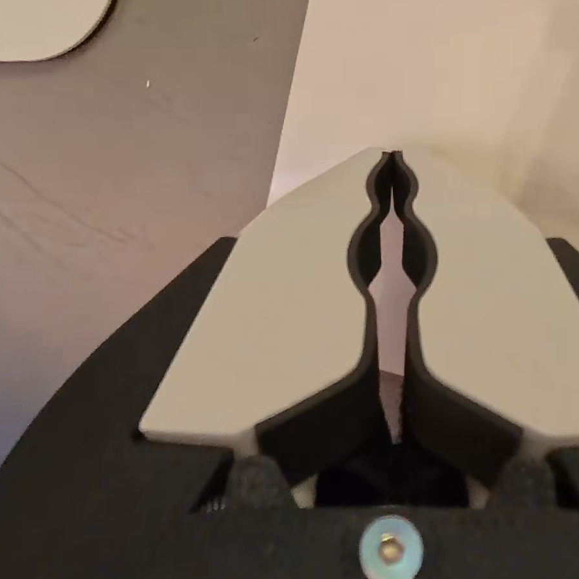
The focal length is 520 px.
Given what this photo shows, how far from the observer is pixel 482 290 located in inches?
3.16

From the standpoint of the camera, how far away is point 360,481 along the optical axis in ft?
0.534

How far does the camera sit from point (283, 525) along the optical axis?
0.187 feet

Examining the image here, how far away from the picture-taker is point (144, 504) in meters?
0.066

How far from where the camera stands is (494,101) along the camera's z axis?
5.04 inches

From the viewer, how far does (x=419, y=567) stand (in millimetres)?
53

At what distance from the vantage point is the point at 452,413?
6.9cm

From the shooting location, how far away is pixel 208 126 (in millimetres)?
158
